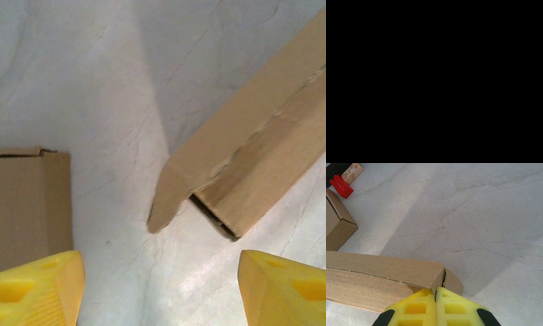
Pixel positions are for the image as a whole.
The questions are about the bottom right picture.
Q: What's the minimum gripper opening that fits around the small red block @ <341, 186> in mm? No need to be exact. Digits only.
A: 33
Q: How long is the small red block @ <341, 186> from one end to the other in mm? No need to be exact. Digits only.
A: 61
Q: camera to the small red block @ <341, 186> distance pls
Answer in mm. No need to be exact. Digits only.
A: 345
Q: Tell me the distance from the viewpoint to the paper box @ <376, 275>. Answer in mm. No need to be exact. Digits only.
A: 93
